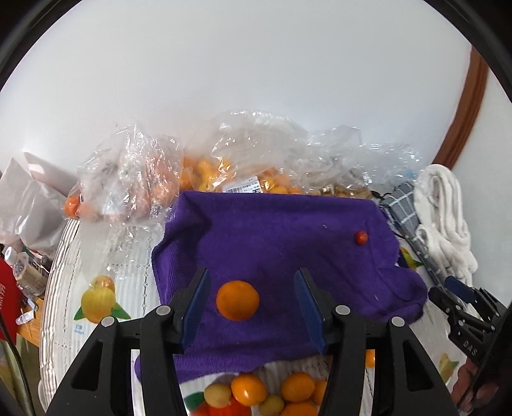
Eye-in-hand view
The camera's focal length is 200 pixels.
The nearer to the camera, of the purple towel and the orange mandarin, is the orange mandarin.
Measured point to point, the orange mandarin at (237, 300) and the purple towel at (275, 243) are 11.1 centimetres apart.
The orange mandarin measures 4.3 centimetres across.
